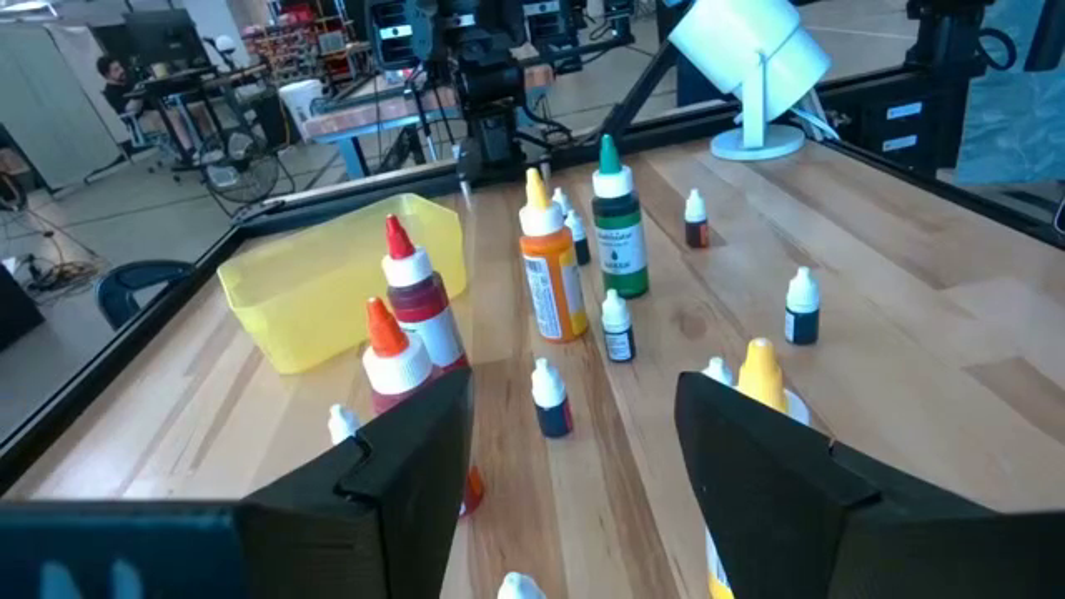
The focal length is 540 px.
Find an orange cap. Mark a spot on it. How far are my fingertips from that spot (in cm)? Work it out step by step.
Where the fingertips would meet: pixel (586, 399), depth ≈ 11.0 cm
Orange cap: pixel (390, 341), depth ≈ 23.2 cm
Forward = object depth − fingertip depth = 23.2 − 11.0 = 12.2 cm
Right of the fingertips ≈ -7.3 cm
Down from the fingertips ≈ -0.3 cm
Straight-line distance = √(forward² + right² + down²) = √(12.2² + (-7.3)² + (-0.3)²) = 14.2 cm
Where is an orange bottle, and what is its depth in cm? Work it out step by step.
Location: (549, 252)
Edge pixels: (530, 168), (567, 341)
Size in pixels = √((567 − 530)² + (341 − 168)²) = 177 px
Real size ≈ 12.1 cm
Depth = focal length × real size ÷ size in pixels = 540 × 12.1 ÷ 177 = 36.9 cm
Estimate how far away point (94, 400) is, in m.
0.444
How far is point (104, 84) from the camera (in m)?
3.836
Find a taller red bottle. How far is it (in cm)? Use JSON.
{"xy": [420, 305], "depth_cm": 30.7}
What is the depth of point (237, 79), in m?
3.884
